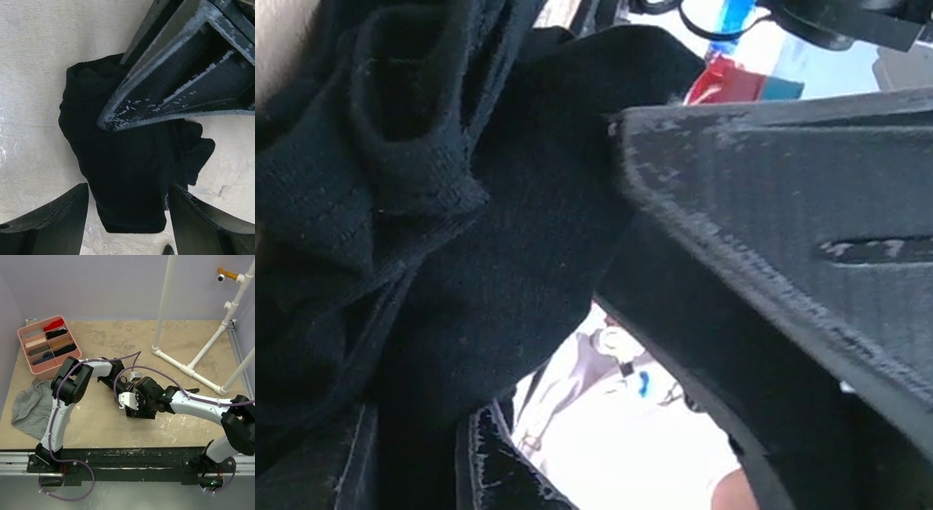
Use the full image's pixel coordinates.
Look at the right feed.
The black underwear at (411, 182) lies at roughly 3.6 in from the camera.
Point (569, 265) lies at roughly 5.1 in from the camera.
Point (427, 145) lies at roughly 3.5 in from the camera.
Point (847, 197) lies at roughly 4.6 in from the camera.
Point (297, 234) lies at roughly 3.4 in from the camera.
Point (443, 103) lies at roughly 3.6 in from the camera.
